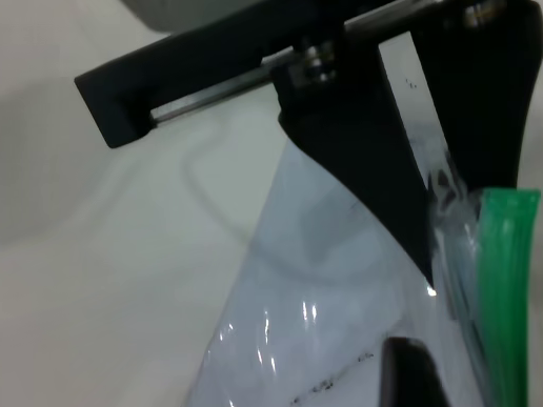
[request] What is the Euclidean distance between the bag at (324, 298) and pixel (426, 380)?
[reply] I'd say 0.208m.
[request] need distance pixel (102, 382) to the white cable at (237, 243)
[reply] I can't see the white cable here.
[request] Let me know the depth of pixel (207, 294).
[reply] Close to 0.338m.
